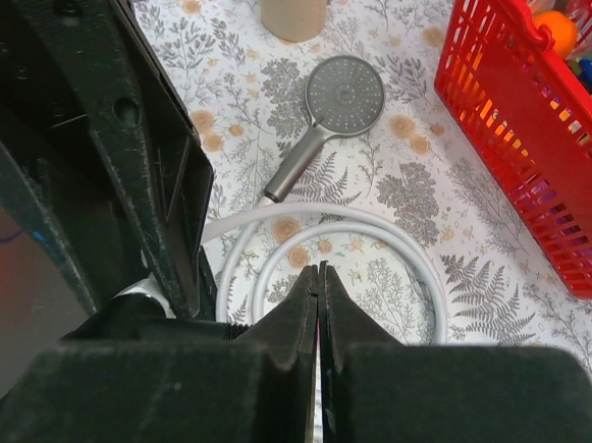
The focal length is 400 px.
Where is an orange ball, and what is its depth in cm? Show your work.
Pixel: (563, 29)
Opposite edges: (545, 12), (574, 48)
Apparent span = √((574 - 545)² + (48 - 12)²) = 46 px
Physical span ≈ 6.5 cm
Depth = focal length · physical span / apparent span = 400 · 6.5 / 46 = 56.5 cm
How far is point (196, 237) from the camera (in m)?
0.178
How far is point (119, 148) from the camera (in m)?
0.140
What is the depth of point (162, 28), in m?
0.649
